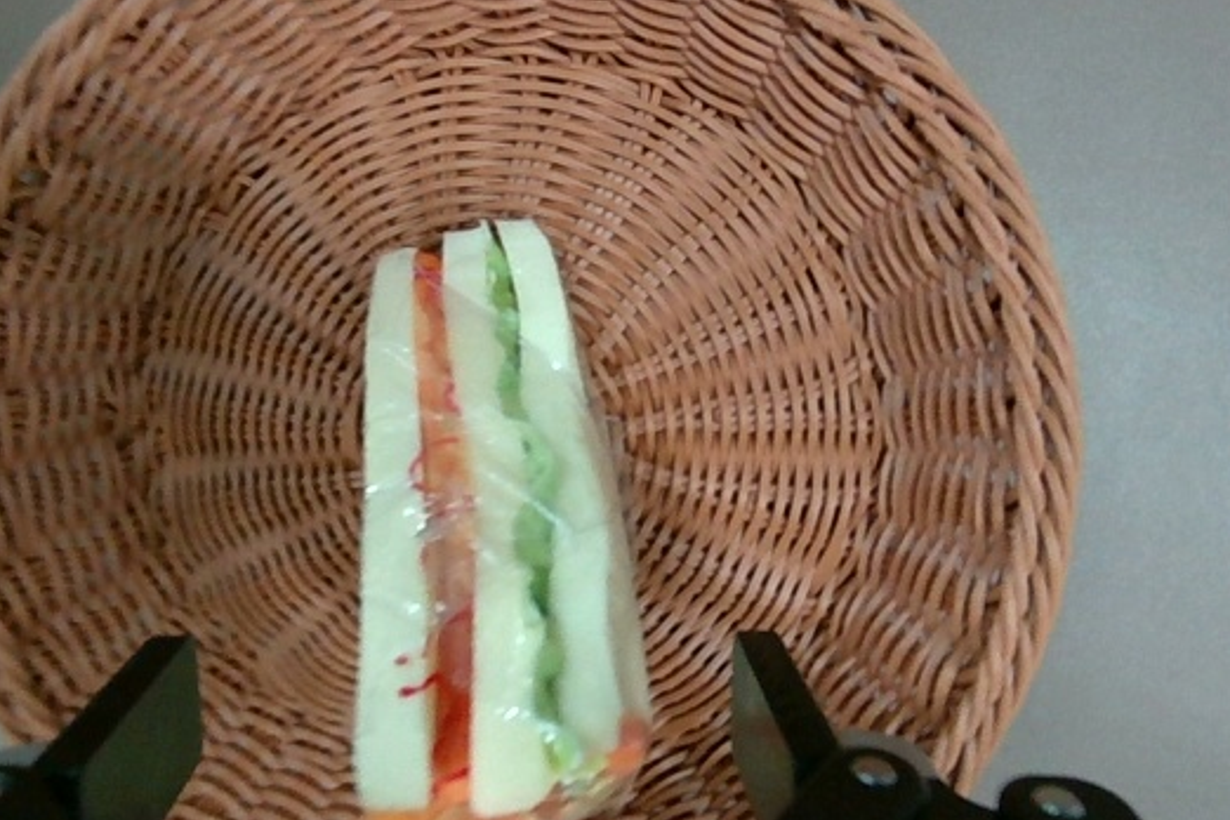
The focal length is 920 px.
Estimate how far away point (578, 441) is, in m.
0.196
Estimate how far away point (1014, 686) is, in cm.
21.3
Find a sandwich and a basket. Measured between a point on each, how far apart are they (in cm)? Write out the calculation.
Sandwich: pixel (493, 543), depth ~ 17.2 cm
Basket: pixel (837, 286), depth ~ 25.3 cm
Gap across the image ~ 10.2 cm
Depth gap = 25.3 - 17.2 = 8.1 cm
Total distance = sqrt(gap across the image**2 + depth gap**2) = sqrt(10.2**2 + 8.1**2) = 13.0 cm
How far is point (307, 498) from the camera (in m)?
0.272
